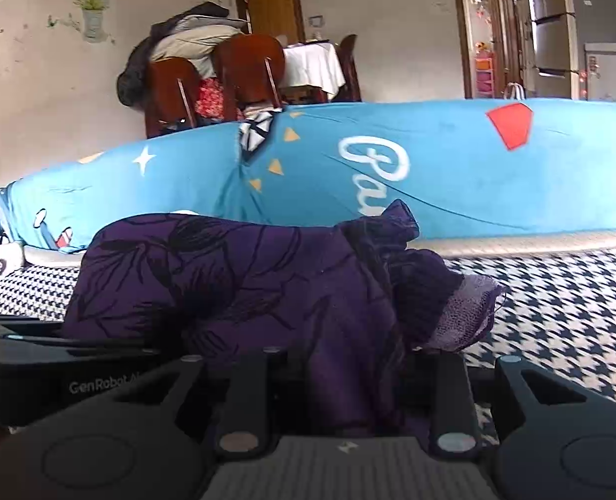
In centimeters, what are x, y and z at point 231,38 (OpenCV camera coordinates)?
(-37.6, -97.4, 149.2)

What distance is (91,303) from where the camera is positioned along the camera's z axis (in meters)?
0.178

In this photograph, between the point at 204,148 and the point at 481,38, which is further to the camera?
the point at 481,38

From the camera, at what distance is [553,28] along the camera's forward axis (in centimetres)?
164.0

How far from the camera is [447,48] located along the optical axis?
3481mm

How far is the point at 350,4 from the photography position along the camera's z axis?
3.484m

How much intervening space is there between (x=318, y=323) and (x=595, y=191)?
44.2cm

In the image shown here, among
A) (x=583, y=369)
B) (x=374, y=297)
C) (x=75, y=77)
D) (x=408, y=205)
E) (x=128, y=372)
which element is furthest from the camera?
(x=75, y=77)

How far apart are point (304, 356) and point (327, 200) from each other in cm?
37.6

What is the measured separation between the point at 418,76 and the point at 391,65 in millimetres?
328

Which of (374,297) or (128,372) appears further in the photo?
(128,372)

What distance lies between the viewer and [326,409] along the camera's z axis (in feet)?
0.300

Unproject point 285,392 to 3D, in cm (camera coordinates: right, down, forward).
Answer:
(-0.6, 3.7, 9.1)

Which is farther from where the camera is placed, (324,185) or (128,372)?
(324,185)

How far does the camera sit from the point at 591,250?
1.133ft

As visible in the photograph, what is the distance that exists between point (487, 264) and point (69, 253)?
712 mm

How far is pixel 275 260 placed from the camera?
0.765ft

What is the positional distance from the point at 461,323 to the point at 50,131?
1.694 metres

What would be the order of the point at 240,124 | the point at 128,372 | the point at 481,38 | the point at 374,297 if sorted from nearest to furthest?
the point at 374,297 < the point at 128,372 < the point at 240,124 < the point at 481,38

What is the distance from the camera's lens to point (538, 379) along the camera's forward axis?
0.230 ft

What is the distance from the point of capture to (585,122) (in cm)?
34.4

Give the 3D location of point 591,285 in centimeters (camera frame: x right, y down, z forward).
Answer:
(28.7, 3.8, 29.5)

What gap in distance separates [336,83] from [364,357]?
6.565 feet
